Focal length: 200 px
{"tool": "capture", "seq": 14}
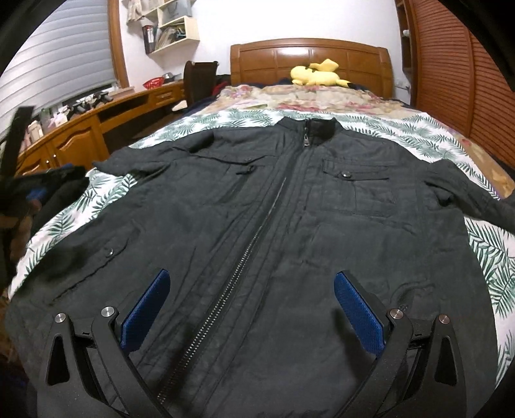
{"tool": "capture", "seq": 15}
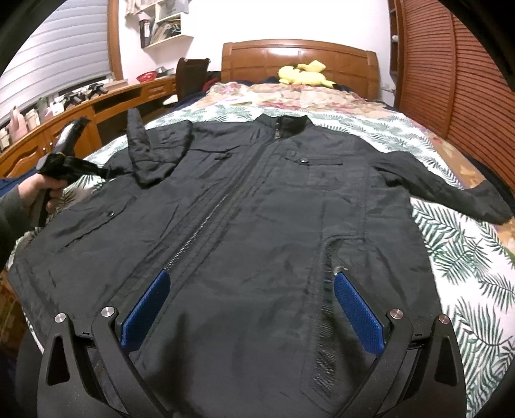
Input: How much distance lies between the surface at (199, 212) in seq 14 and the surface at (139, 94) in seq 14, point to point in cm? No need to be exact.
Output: 146 cm
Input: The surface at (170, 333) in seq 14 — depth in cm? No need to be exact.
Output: 11 cm
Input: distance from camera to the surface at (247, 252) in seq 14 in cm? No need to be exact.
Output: 18 cm
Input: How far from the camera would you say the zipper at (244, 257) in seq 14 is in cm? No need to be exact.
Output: 18 cm
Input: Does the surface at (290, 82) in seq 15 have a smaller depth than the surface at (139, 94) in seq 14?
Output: no
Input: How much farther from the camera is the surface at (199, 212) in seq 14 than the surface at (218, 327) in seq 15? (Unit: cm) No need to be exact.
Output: 12 cm
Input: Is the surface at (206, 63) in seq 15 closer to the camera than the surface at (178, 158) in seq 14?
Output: no
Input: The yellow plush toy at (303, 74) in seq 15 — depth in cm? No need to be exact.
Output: 128 cm
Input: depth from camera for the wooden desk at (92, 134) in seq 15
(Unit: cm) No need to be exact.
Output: 89 cm
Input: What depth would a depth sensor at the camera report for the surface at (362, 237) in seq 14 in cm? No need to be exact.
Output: 18 cm
